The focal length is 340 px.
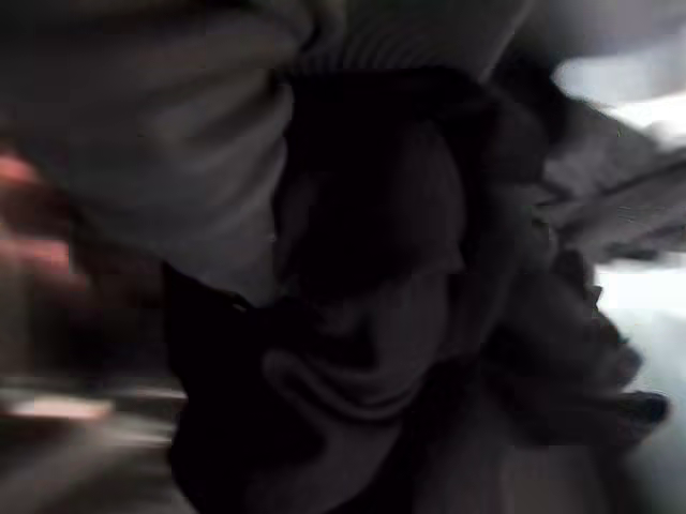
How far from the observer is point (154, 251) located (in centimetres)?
9.3

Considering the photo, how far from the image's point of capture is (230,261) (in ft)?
0.305

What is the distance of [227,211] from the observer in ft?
0.272

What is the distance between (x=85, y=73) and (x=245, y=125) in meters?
0.029

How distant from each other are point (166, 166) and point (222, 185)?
13mm

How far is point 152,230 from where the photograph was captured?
8.6 cm

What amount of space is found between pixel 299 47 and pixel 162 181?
0.128 ft

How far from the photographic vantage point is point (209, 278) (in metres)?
0.099

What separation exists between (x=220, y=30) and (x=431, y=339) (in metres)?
0.082

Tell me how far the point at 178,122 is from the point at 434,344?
0.080 m

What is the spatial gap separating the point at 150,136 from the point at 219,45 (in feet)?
0.066

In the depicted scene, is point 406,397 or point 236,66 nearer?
point 236,66

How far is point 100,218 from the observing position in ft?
0.276

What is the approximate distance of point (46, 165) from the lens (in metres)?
0.068

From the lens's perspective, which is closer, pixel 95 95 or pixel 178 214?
pixel 95 95

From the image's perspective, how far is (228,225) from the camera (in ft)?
0.280

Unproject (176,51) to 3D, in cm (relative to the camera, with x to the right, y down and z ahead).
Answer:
(-2.3, -3.4, 5.2)

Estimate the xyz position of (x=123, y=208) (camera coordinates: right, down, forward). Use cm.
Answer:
(-4.6, -1.5, 7.7)

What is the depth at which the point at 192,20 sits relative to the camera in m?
0.051

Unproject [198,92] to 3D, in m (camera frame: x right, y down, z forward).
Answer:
(-0.023, -0.033, 0.061)

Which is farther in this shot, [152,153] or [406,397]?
[406,397]
